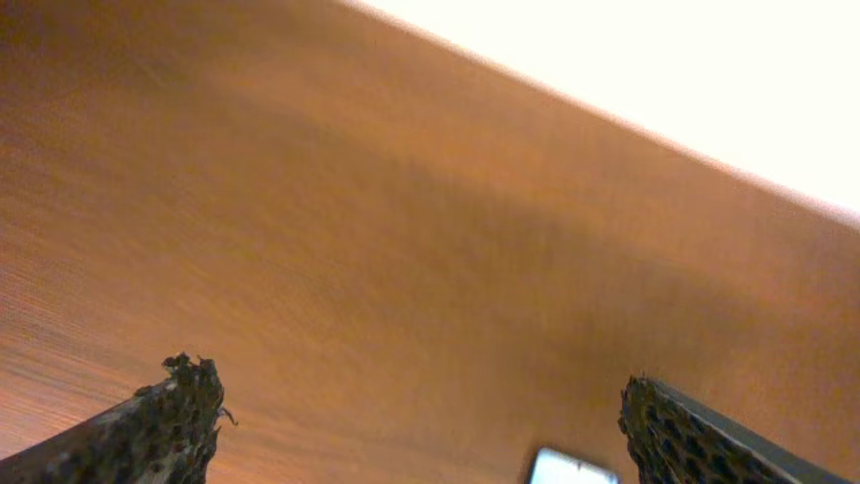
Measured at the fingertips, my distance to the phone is 32.4 centimetres.
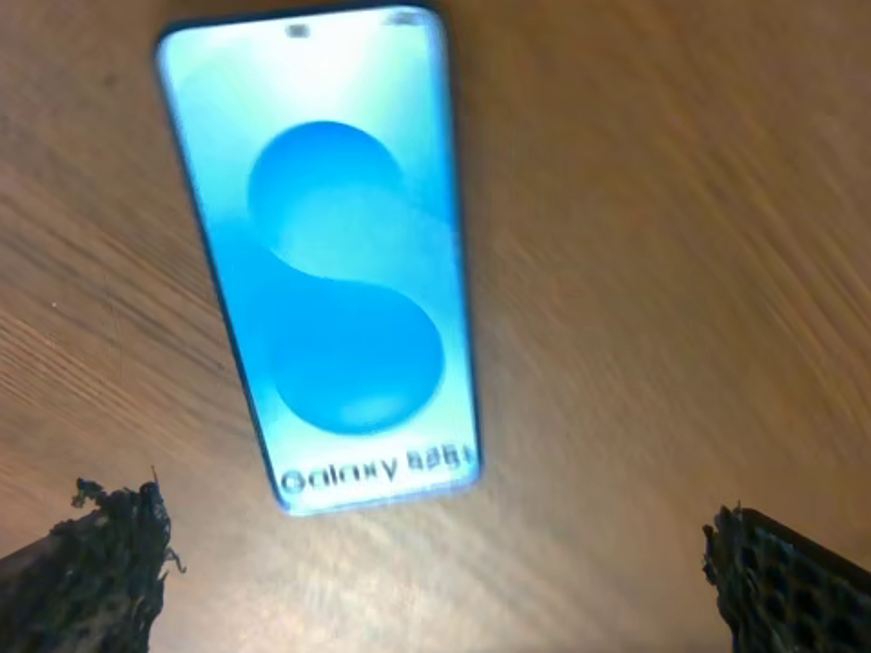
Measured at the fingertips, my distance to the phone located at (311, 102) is 11.6 centimetres.
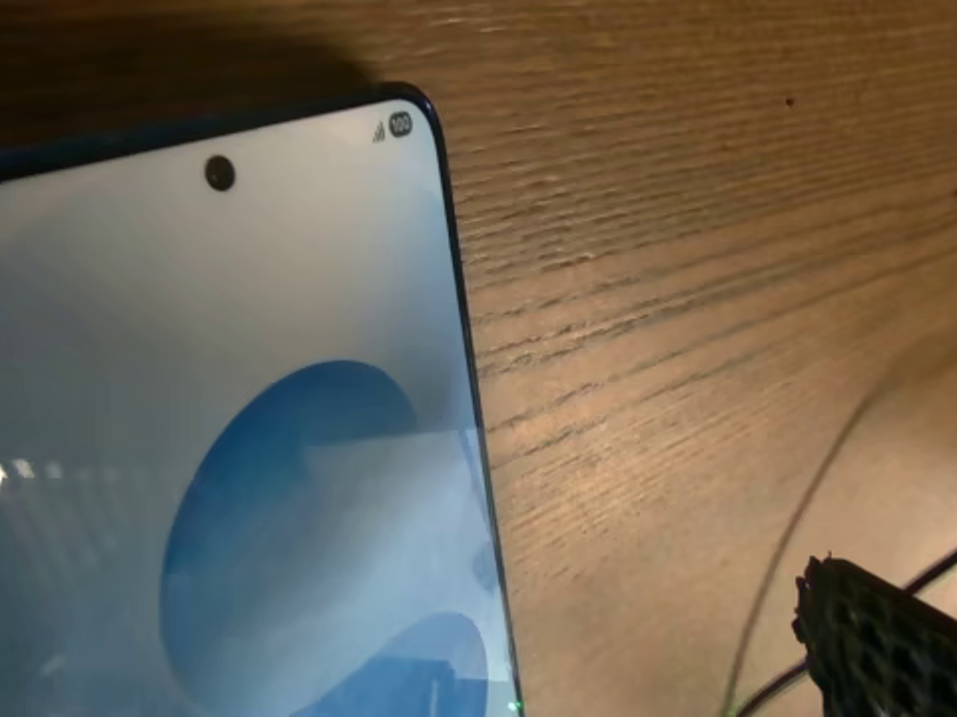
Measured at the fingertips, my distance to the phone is 6.3 centimetres.
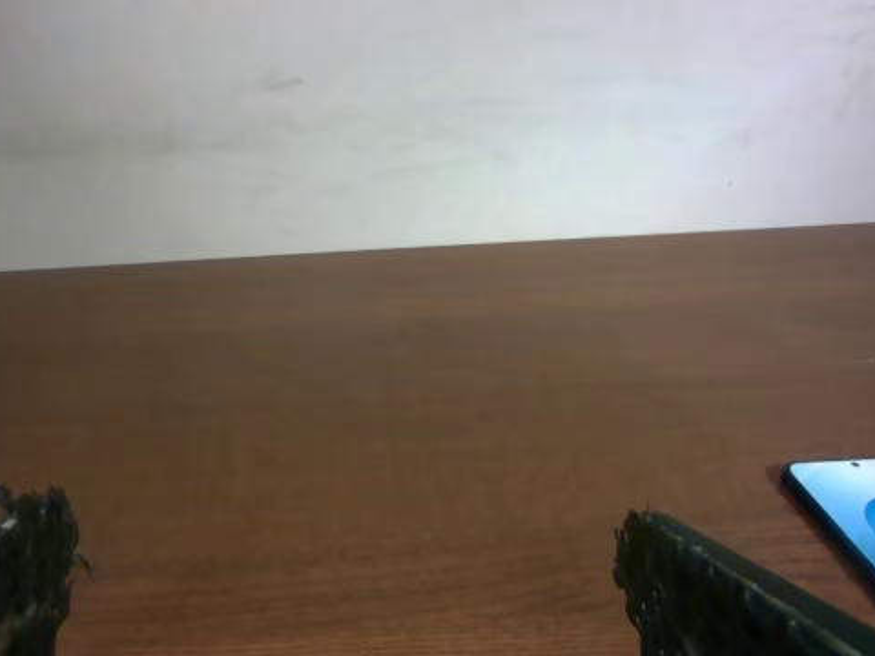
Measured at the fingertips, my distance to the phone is 34.7 centimetres.
